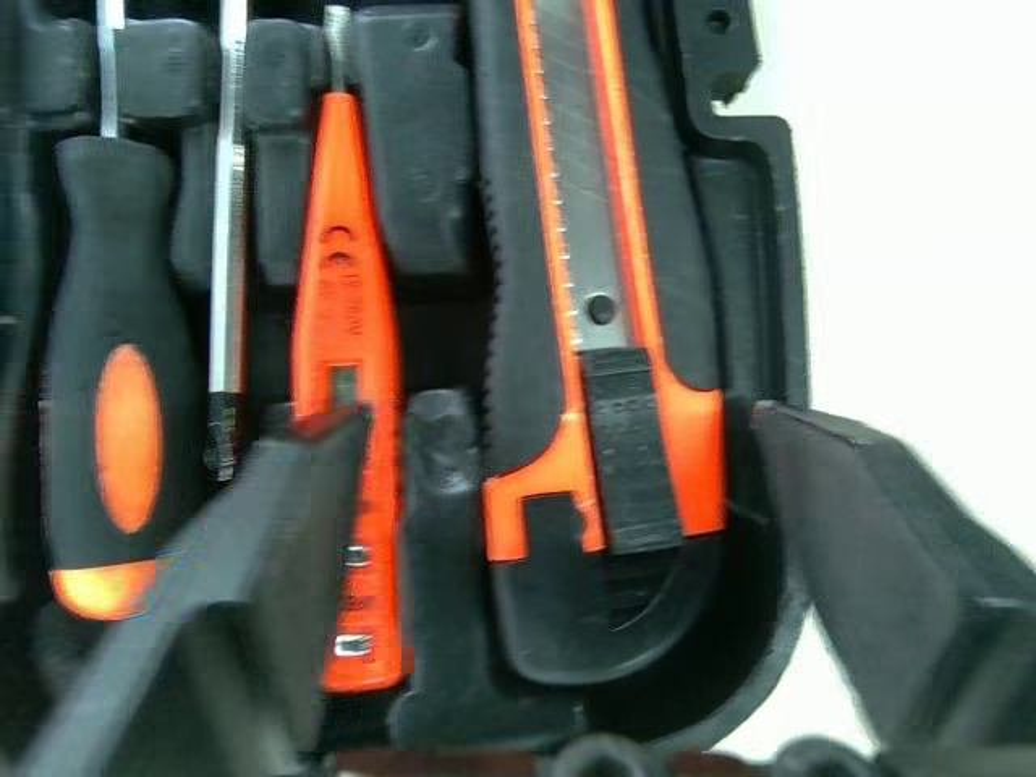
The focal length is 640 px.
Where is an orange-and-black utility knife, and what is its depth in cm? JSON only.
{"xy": [590, 326], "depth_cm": 10.4}
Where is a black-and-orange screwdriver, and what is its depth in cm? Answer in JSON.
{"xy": [107, 405], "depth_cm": 10.5}
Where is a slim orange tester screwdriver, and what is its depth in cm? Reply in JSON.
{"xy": [334, 399], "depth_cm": 11.0}
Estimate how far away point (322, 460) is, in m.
0.082
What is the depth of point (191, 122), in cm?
11.7
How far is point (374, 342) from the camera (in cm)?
11.0
